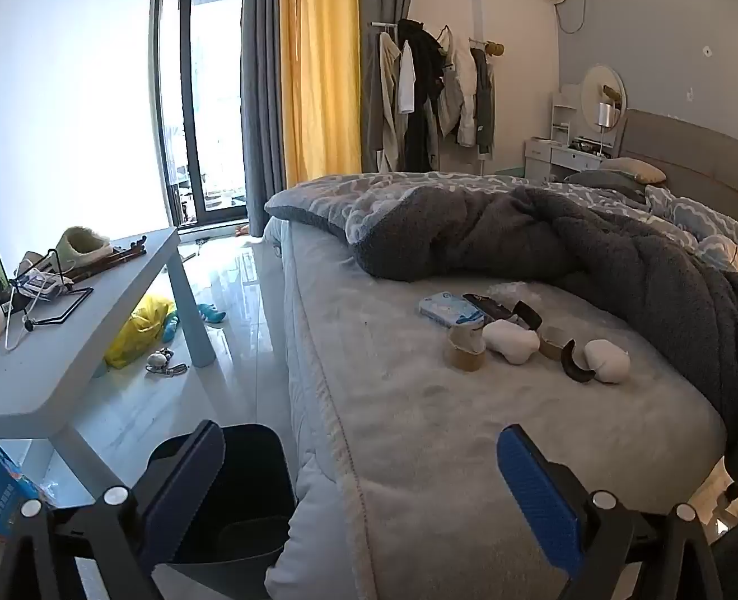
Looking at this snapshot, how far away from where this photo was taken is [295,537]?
0.254m

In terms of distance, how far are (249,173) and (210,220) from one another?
0.600 meters

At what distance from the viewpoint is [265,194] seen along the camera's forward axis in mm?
1971

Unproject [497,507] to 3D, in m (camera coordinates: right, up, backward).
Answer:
(0.095, -0.148, -0.204)

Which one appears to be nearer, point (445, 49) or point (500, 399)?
point (500, 399)

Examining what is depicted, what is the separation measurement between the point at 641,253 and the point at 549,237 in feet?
0.574

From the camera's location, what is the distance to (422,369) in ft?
1.104

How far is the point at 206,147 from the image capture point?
2.030 meters

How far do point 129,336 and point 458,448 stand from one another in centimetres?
118.8

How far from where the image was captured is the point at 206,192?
2.203m

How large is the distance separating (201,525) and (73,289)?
54.8 cm

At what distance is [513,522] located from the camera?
192mm

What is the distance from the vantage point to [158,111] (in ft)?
5.692

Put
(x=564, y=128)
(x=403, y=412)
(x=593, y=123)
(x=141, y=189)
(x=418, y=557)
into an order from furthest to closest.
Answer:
(x=564, y=128), (x=593, y=123), (x=141, y=189), (x=403, y=412), (x=418, y=557)

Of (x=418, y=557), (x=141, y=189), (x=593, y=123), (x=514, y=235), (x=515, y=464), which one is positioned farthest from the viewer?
(x=593, y=123)

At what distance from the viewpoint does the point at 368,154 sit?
197.3 cm

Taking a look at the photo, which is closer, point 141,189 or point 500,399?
point 500,399

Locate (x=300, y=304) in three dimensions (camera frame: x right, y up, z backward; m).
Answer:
(-0.103, -0.006, -0.512)

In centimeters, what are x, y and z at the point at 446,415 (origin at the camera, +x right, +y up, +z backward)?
(6.8, -10.0, -28.2)

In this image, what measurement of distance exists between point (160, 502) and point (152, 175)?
2.369 metres

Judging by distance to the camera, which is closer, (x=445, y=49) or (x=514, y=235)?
(x=514, y=235)

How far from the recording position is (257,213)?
2.005 m

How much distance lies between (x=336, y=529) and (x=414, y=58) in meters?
2.075
